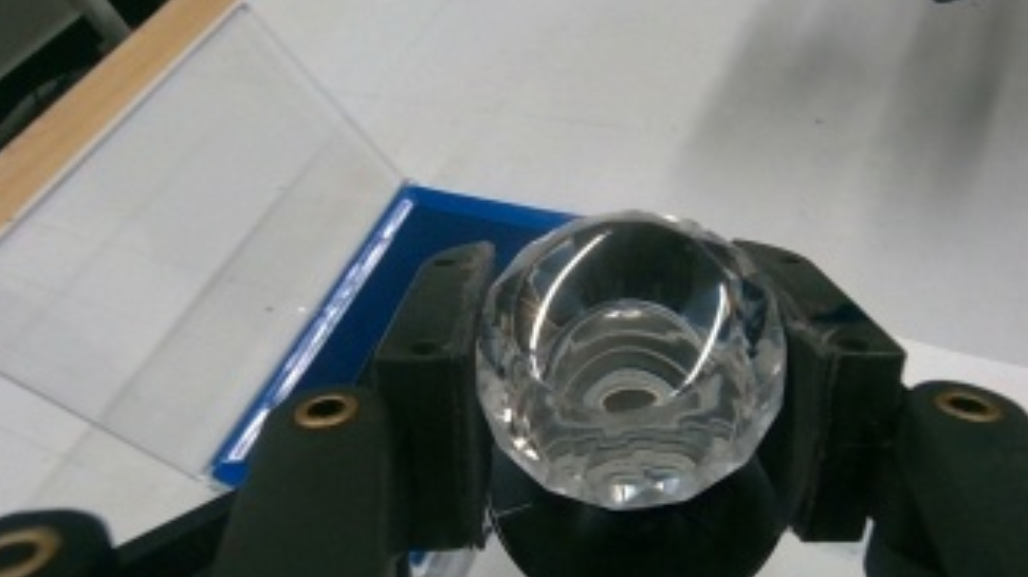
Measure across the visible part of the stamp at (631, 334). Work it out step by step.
True size: about 4.3 cm
Opposite edges: (631, 213), (631, 508)
Size in the image = 508 - 213 = 295 px
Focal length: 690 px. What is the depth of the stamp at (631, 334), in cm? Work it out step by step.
Depth = focal length * true size / size in the image = 690 * 4.3 / 295 = 10.1 cm
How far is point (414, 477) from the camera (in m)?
0.084
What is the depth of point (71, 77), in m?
1.569
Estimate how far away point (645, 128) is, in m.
0.294
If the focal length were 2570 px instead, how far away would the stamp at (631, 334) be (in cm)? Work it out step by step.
Depth = focal length * true size / size in the image = 2570 * 4.3 / 295 = 37.5 cm
